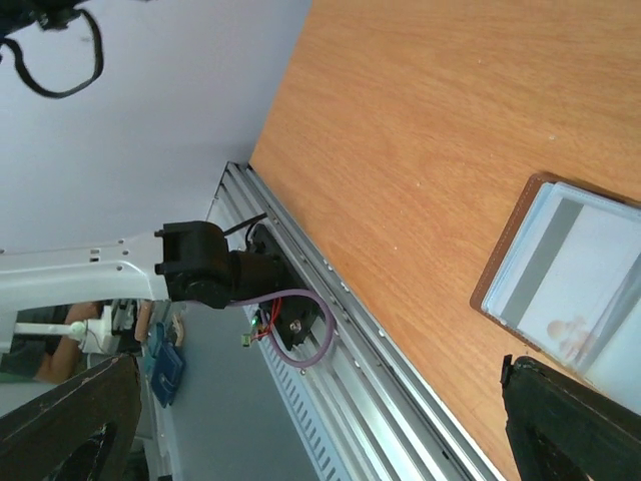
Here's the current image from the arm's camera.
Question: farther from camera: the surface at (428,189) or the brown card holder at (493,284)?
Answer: The surface at (428,189)

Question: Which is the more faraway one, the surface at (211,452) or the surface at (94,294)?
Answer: The surface at (211,452)

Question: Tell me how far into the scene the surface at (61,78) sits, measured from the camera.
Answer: Approximately 564 mm

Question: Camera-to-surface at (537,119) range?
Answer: Approximately 272 mm

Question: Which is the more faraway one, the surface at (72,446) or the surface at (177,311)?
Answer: The surface at (177,311)

